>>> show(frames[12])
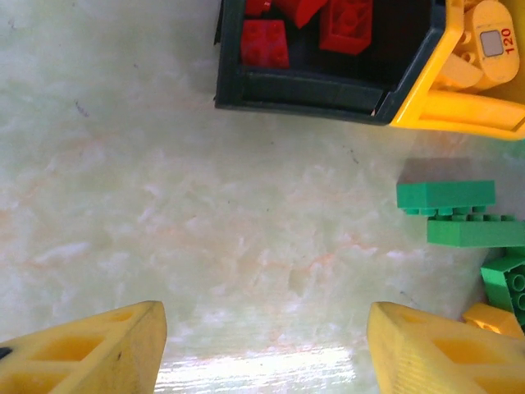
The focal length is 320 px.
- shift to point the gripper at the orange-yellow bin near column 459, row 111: Right: 134 millimeters, then up: 16 millimeters
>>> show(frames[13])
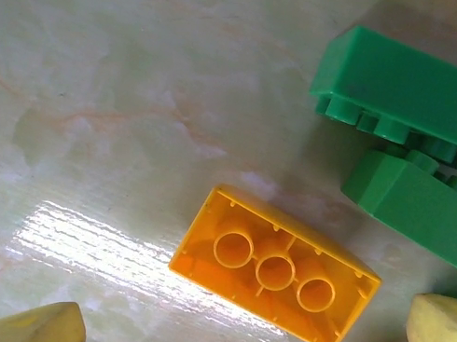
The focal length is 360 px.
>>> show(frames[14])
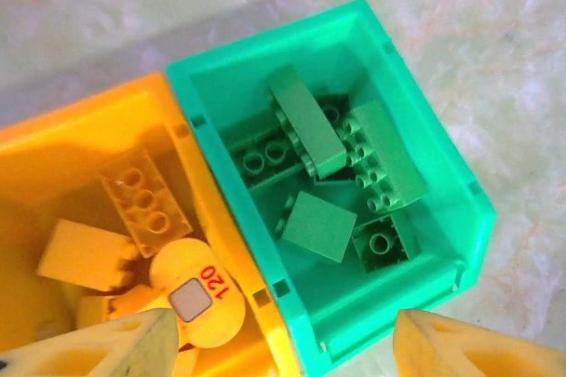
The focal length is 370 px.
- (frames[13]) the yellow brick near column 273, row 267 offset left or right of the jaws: Right: 10 millimeters
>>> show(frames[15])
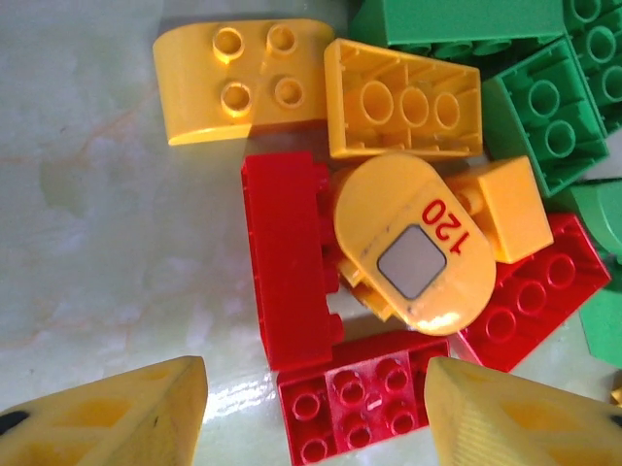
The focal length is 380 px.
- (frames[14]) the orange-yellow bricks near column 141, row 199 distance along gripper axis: 123 millimeters
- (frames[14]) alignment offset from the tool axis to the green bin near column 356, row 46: Right: 41 millimeters, then up: 41 millimeters
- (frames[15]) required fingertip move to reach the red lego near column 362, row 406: Right: 16 millimeters, then down: 44 millimeters, then forward: 17 millimeters
